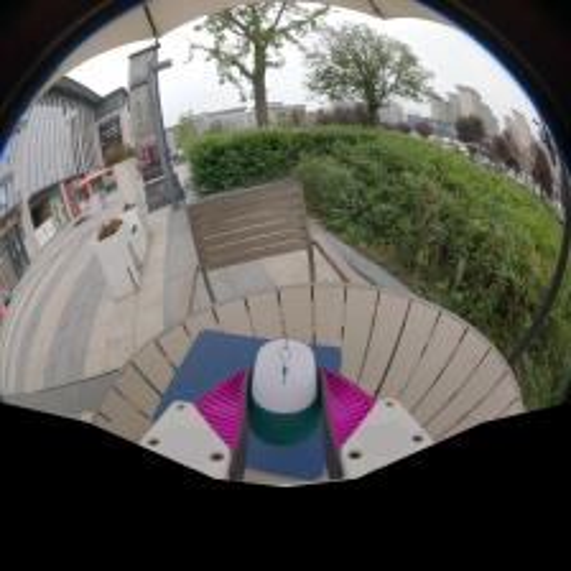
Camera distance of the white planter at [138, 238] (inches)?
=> Approximately 89.5 inches.
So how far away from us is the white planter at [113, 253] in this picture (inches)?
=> Roughly 62.0 inches from the viewpoint.
